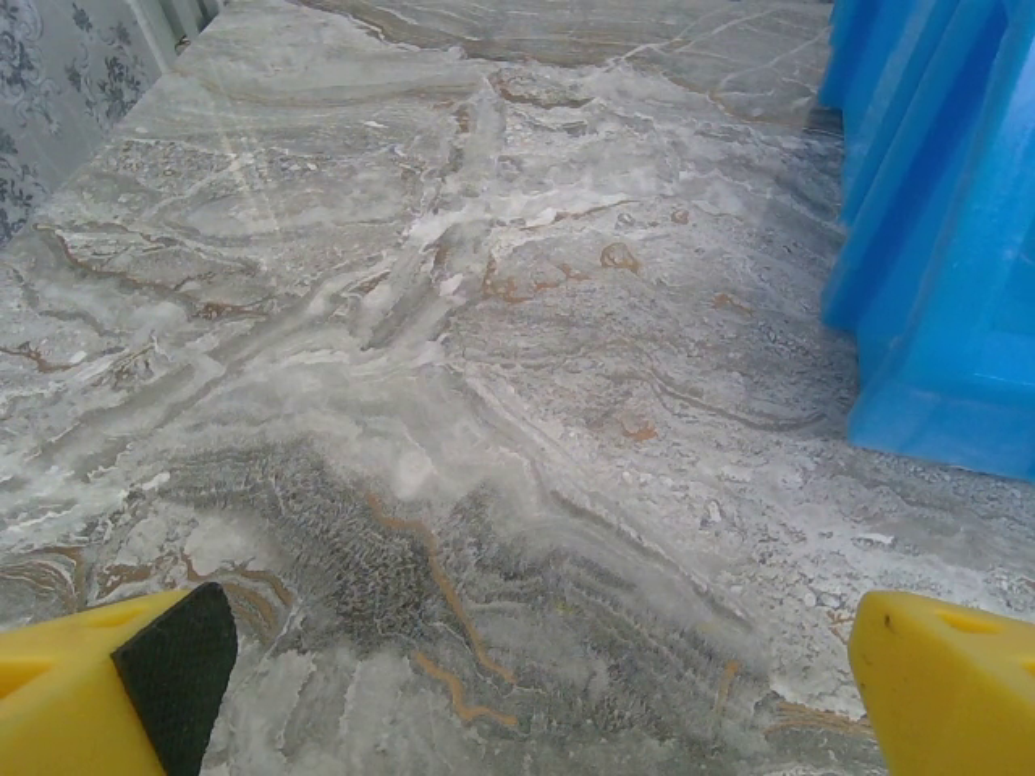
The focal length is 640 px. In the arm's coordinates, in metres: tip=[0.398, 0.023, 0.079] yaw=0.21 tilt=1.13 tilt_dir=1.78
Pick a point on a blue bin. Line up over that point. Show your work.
Blue bin: at (929, 76)
Spot straight below the gripper: (538, 721)
Offset right in the picture ≈ 0.092 m
Offset up in the picture ≈ 0.116 m
Picture right, in the arm's axes = (cos(yaw), sin(yaw)) = (cos(0.21), sin(0.21)) = (0.978, 0.208)
Picture up, in the arm's axes = (-sin(yaw), cos(yaw)) = (-0.208, 0.978)
Move = offset right * picture right + offset up * picture up = 0.092 * (0.978, 0.208) + 0.116 * (-0.208, 0.978) = (0.066, 0.133) m
Target = tip + move = (0.398, 0.023) + (0.066, 0.133) = (0.464, 0.156) m
Distance to move = sqrt(0.066^2 + 0.133^2) = 0.148 m
Lined up before moving (within 0.02 m)? 0.148 >= 0.02, so no
